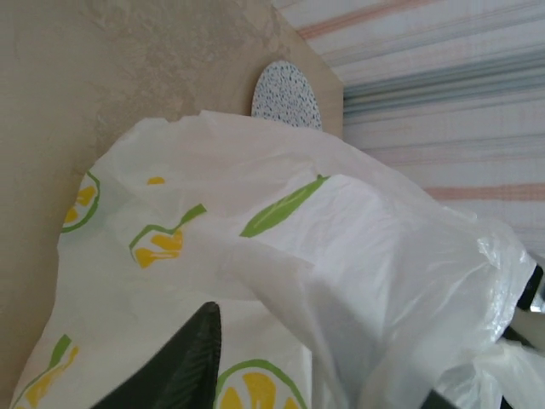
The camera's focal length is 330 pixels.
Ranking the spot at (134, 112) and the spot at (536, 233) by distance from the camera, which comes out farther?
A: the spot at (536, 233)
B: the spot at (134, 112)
A
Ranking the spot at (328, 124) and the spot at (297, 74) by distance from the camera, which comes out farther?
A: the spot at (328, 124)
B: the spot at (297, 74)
A
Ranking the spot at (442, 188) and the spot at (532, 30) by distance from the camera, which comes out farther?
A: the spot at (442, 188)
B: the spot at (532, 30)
A
